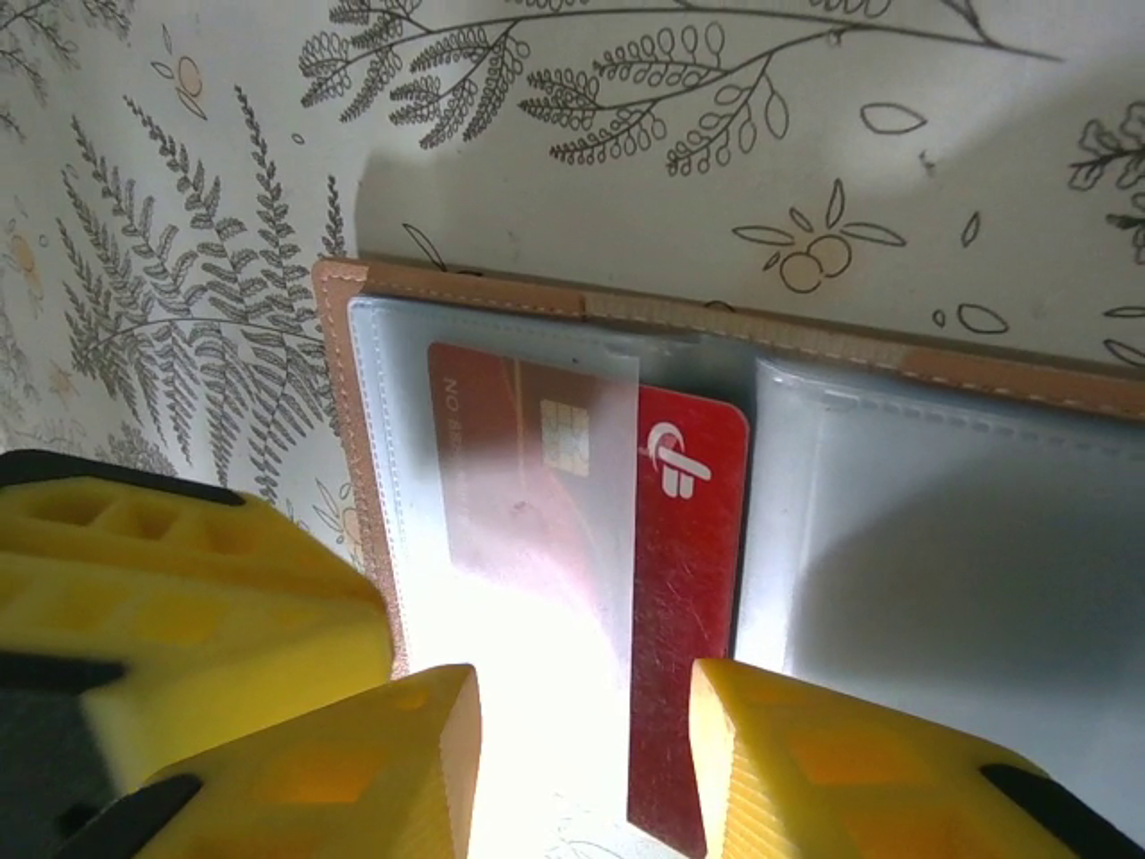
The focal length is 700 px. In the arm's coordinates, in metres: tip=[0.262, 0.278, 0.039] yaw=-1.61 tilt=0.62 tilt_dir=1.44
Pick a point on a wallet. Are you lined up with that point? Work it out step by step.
Wallet: pixel (940, 553)
Spot straight below the gripper: (655, 622)
Error right in the picture ~ 0.036 m
Error up in the picture ~ 0.023 m
Picture right, in the arm's axes = (cos(yaw), sin(yaw)) = (cos(-1.61), sin(-1.61)) = (-0.039, -0.999)
Picture up, in the arm's axes = (-sin(yaw), cos(yaw)) = (0.999, -0.039)
Move = error right * picture right + error up * picture up = 0.036 * (-0.039, -0.999) + 0.023 * (0.999, -0.039) = (0.022, -0.037) m
Goal = tip + move = (0.262, 0.278) + (0.022, -0.037) = (0.284, 0.241) m
Distance to move = sqrt(0.022**2 + (-0.037)**2) = 0.043 m
Lined up (within 0.02 m)? 0.043 >= 0.02, so no
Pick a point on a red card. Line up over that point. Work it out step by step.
Red card: pixel (693, 437)
Spot straight below the gripper: (655, 622)
Error right in the picture ~ 0.006 m
Error up in the picture ~ 0.032 m
Picture right, in the arm's axes = (cos(yaw), sin(yaw)) = (cos(-1.61), sin(-1.61)) = (-0.039, -0.999)
Picture up, in the arm's axes = (-sin(yaw), cos(yaw)) = (0.999, -0.039)
Move = error right * picture right + error up * picture up = 0.006 * (-0.039, -0.999) + 0.032 * (0.999, -0.039) = (0.032, -0.007) m
Goal = tip + move = (0.262, 0.278) + (0.032, -0.007) = (0.294, 0.271) m
Distance to move = sqrt(0.032**2 + (-0.007)**2) = 0.033 m
Lined up already (within 0.02 m)? 0.033 >= 0.02, so no
